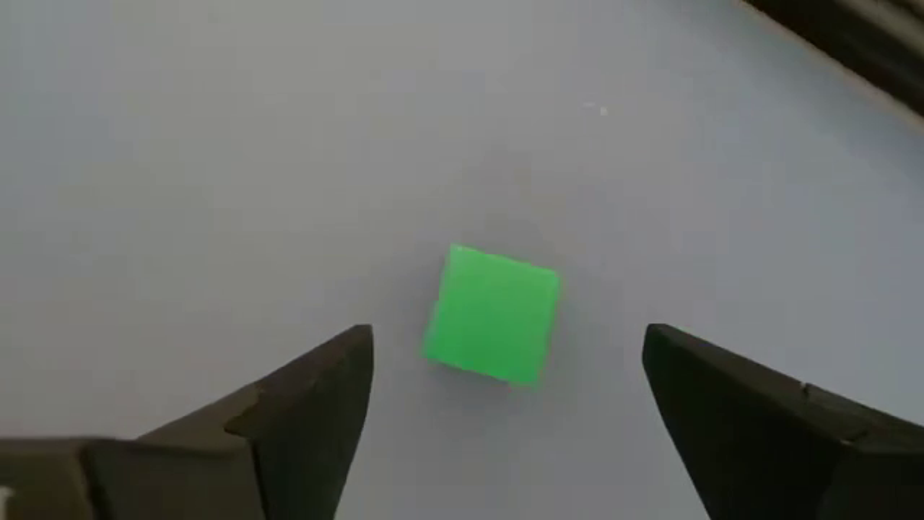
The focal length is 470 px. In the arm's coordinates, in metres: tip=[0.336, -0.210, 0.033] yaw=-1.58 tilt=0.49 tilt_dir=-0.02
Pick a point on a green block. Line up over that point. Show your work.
Green block: pixel (493, 318)
Where the gripper would land: (509, 341)
Error right in the image: about -0.005 m
Error up in the image: about 0.005 m
Image right, in the arm's axes = (cos(yaw), sin(yaw)) = (cos(-1.58), sin(-1.58)) = (-0.009, -1.000)
Image up, in the arm's axes = (-sin(yaw), cos(yaw)) = (1.000, -0.009)
Move = error right * image right + error up * image up = -0.005 * (-0.009, -1.000) + 0.005 * (1.000, -0.009) = (0.005, 0.005) m
Target = tip + move = (0.336, -0.210) + (0.005, 0.005) = (0.341, -0.205) m
Distance to move = sqrt(0.005^2 + 0.005^2) = 0.007 m
Already lined up (within 0.02 m)? 0.007 < 0.02, so yes
